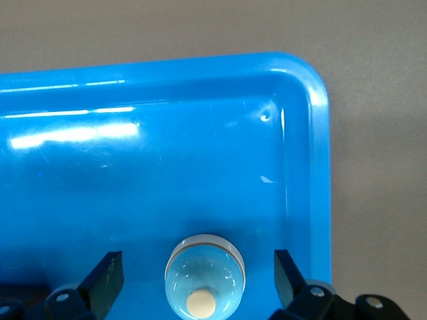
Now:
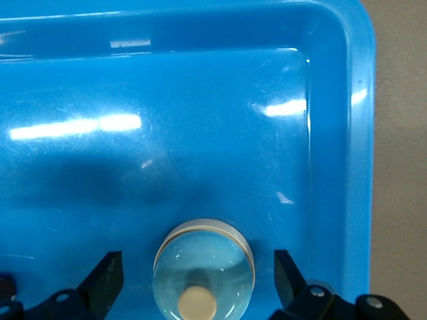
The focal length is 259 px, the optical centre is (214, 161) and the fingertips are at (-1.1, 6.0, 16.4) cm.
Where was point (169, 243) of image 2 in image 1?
[177, 256]
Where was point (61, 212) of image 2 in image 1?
[86, 233]
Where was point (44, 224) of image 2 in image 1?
[72, 243]
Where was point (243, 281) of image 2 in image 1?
[236, 282]
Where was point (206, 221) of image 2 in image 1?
[205, 236]
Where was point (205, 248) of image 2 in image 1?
[204, 259]
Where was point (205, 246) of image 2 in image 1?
[204, 257]
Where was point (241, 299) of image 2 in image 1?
[234, 297]
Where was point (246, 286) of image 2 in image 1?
[238, 286]
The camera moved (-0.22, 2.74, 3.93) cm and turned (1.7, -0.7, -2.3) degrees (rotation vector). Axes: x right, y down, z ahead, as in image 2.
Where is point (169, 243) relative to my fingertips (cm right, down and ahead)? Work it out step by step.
In image 1: (177, 256)
Lens distortion: small
With the camera's turn undone = (177, 256) rotated by (-1.7, 0.7, 2.3) degrees = (176, 263)
Parallax in y = 263 - 243 = 20 px
Pixels from centre = 263 - 161 = 102 px
Depth = (focal length × move down - pixels from centre × move ahead) / parallax = (259 × 2.74 - 102 × 3.93) / 20 = (709.66 - 400.86) / 20 = 308.8 / 20 = 15.4 cm
Right of the camera = (x - centre x) × depth / focal length = (169 - 214) × 15.4 / 259 = -2.7 cm
Down from the camera = (y - centre y) × depth / focal length = (243 - 161) × 15.4 / 259 = 4.9 cm
Offset = (right, down, depth) - fingertips = (-2.7, 4.9, 15.4) - (-1.1, 6.0, 16.4) = (-1.6, -1.1, -1.0) cm
Is that point where the fingertips would close? maybe
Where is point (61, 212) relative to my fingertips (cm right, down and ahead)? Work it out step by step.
In image 1: (86, 233)
Lens distortion: small
With the camera's turn undone = (86, 233) rotated by (-1.7, 0.7, 2.3) degrees = (86, 236)
Parallax in x = 86 - 61 = 25 px
Pixels from centre = 86 - 214 = -128 px
Depth = (focal length × move right - pixels from centre × move ahead) / parallax = (259 × (-0.22) - (-128) × 3.93) / 25 = (-56.98 - (-503.04)) / 25 = 446.06 / 25 = 17.8 cm
Right of the camera = (x - centre x) × depth / focal length = (61 - 214) × 17.8 / 259 = -10.5 cm
Down from the camera = (y - centre y) × depth / focal length = (212 - 161) × 17.8 / 259 = 3.5 cm
Offset = (right, down, depth) - fingertips = (-10.5, 3.5, 17.8) - (-1.1, 6.0, 16.4) = (-9.4, -2.5, 1.4) cm
Is that point where the fingertips would close? no
